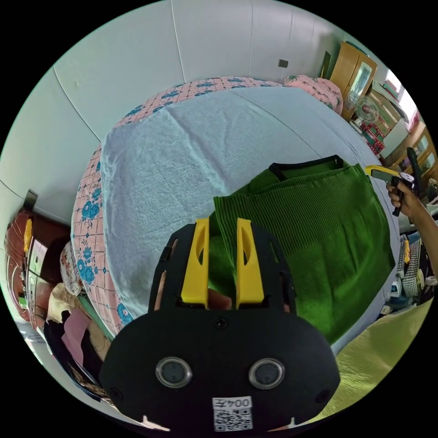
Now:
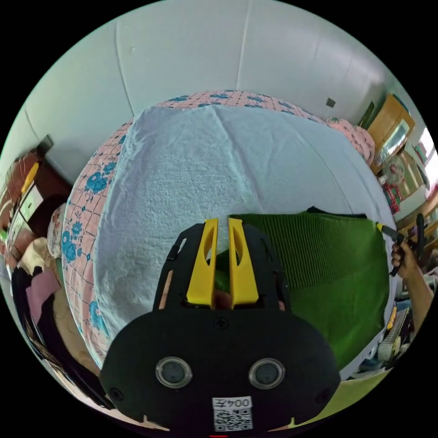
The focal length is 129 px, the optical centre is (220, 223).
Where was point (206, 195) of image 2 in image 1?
[178, 186]
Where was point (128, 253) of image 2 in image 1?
[133, 251]
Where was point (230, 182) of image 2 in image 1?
[194, 169]
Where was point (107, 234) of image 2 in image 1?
[113, 243]
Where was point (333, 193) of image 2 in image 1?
[295, 147]
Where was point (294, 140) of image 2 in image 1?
[246, 111]
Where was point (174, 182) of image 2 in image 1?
[151, 185]
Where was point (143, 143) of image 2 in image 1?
[117, 163]
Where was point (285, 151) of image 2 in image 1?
[239, 124]
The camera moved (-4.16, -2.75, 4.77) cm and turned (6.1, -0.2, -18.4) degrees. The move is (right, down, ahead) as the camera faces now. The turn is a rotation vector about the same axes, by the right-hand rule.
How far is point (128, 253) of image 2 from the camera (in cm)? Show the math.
Same point in image 1: (133, 251)
Lens distortion: too large to triangulate
Depth by eye ≈ 18.3 cm
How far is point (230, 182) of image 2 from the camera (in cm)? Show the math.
Same point in image 1: (194, 169)
Lens distortion: small
With the camera's turn undone = (194, 169) rotated by (-6.1, 0.2, 18.4) degrees = (211, 179)
Shift in x = 211 - 230 = -19 px
Pixels from centre = 211 - 220 = -9 px
Depth = (focal length × move right - pixels from centre × move ahead) / shift = (129 × (-4.16) - (-9) × 4.77) / (-19) = (-536.64 - (-42.93)) / (-19) = -493.71 / (-19) = 26.0 cm
